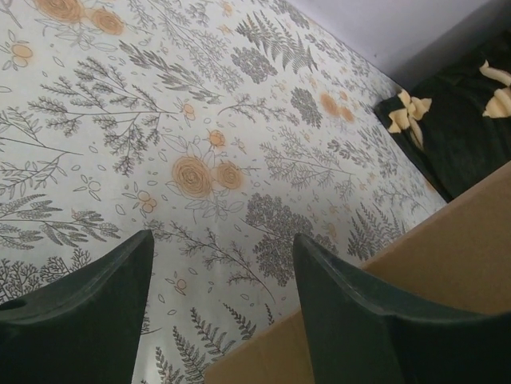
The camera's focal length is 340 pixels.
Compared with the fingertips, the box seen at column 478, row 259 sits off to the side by 3.2 inches to the right.
